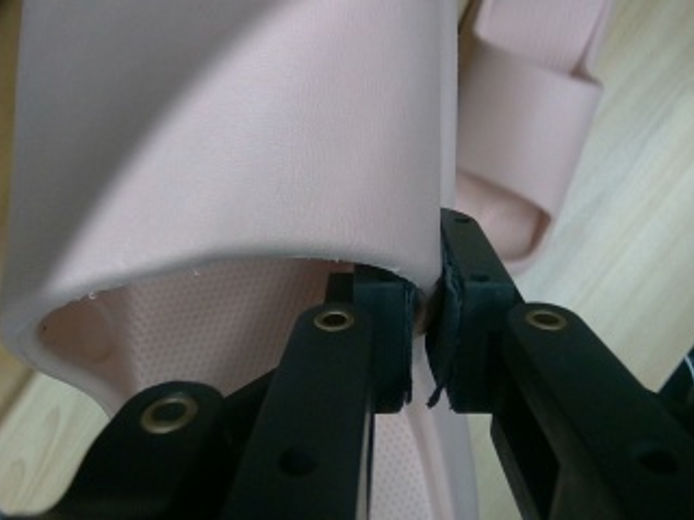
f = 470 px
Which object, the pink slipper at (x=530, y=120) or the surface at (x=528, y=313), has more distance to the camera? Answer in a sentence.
Between the pink slipper at (x=530, y=120) and the surface at (x=528, y=313), the object deeper in the scene is the pink slipper at (x=530, y=120).

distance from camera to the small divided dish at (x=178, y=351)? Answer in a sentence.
I can't answer that: there isn't a small divided dish in the photo.

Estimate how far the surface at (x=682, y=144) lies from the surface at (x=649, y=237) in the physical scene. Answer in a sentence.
The actual distance between the surface at (x=649, y=237) and the surface at (x=682, y=144) is close to 72 millimetres.

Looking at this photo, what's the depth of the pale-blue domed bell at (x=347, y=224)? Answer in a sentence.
I can't see the pale-blue domed bell here.

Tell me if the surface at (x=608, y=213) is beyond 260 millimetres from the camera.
yes

